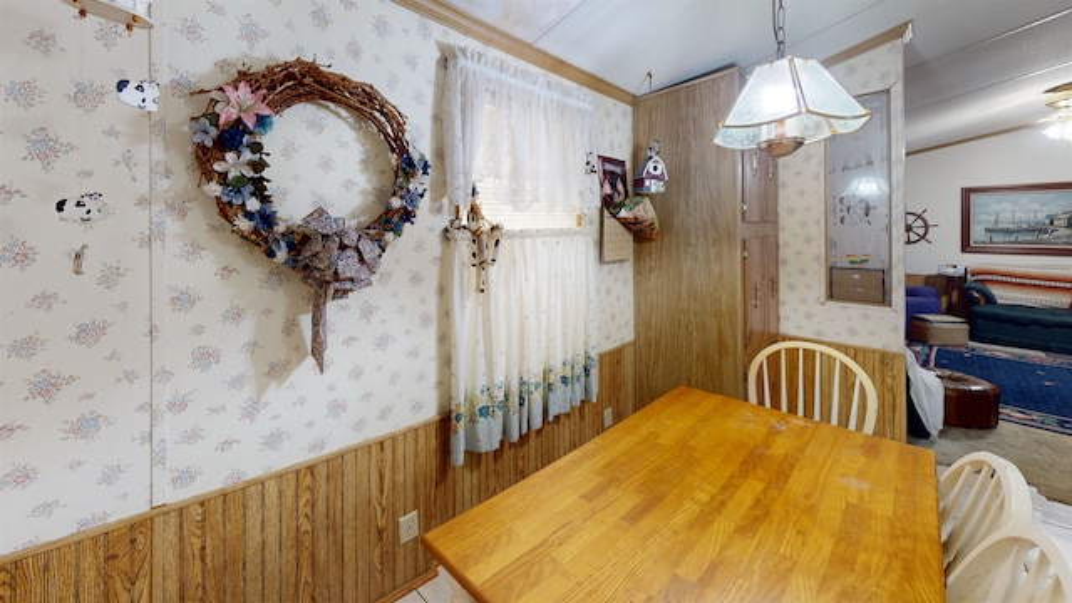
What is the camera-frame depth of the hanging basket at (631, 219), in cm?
259.2
